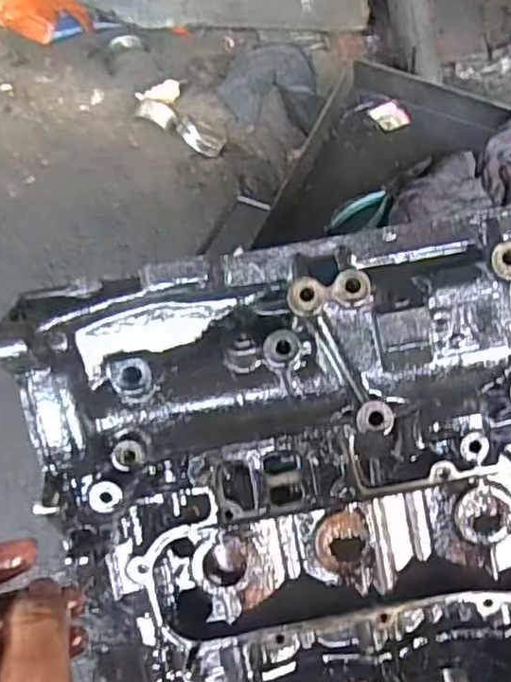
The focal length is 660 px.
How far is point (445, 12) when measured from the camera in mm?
1071

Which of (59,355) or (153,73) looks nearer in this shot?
(59,355)

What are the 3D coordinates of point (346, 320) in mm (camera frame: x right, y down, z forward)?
(60, -12, 426)

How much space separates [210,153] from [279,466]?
2.107ft

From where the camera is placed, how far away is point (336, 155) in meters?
0.98

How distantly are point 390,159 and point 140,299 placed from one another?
648mm

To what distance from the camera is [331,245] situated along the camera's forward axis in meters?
0.45

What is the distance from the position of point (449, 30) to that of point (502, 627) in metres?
0.90

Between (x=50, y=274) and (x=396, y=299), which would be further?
(x=50, y=274)

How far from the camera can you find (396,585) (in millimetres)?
506

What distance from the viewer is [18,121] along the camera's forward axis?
3.574ft

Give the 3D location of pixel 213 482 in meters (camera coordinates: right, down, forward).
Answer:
(-0.030, 0.107, 0.494)

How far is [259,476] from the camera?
495 millimetres

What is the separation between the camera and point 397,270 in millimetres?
441

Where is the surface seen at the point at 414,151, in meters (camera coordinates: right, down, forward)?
(0.236, -0.274, 0.974)

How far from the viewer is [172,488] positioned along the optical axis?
51.2 centimetres

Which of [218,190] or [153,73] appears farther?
[153,73]

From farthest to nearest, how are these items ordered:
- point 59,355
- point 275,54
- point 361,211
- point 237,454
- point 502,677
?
point 275,54
point 361,211
point 502,677
point 237,454
point 59,355

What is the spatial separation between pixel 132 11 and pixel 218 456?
88.9 cm

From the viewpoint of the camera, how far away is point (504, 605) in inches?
19.89

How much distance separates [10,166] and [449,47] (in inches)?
26.90

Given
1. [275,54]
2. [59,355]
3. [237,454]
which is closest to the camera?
[59,355]

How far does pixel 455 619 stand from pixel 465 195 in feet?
1.91
